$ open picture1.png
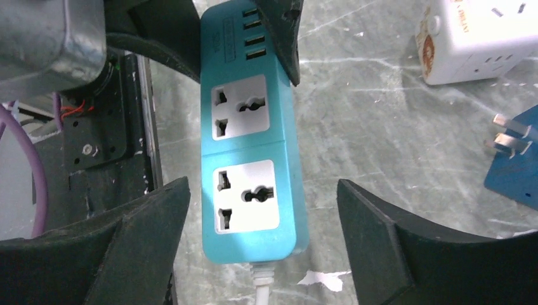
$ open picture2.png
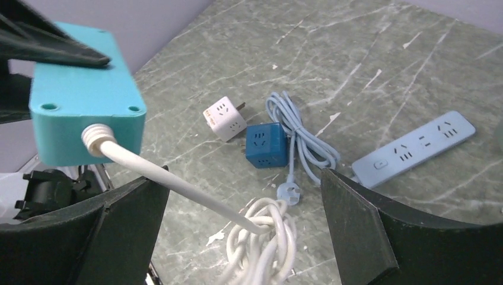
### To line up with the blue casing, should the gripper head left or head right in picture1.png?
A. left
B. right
B

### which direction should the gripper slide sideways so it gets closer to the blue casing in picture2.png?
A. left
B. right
A

